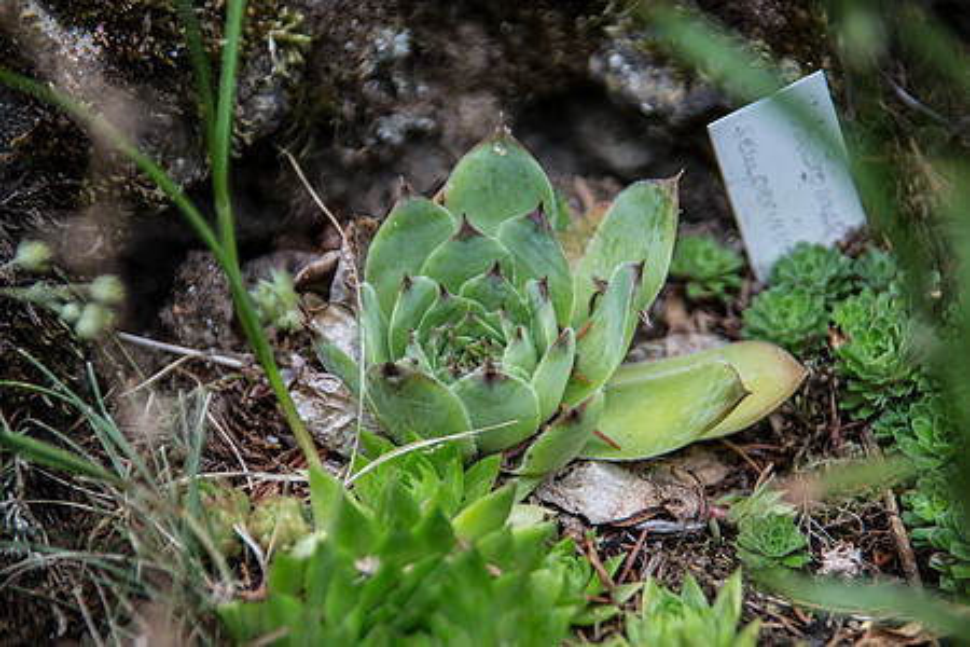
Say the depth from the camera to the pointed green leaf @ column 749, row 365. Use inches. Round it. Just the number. 13
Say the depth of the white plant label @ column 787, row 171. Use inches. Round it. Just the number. 14
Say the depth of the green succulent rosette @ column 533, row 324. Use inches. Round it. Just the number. 12
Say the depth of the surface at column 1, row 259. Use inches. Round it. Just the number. 12
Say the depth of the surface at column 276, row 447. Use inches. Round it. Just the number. 13
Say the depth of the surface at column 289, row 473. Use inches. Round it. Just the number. 12
